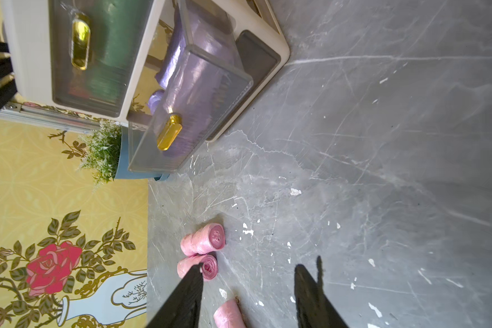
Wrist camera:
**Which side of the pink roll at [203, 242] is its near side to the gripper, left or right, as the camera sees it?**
Right

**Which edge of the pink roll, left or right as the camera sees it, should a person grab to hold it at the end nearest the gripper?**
Right

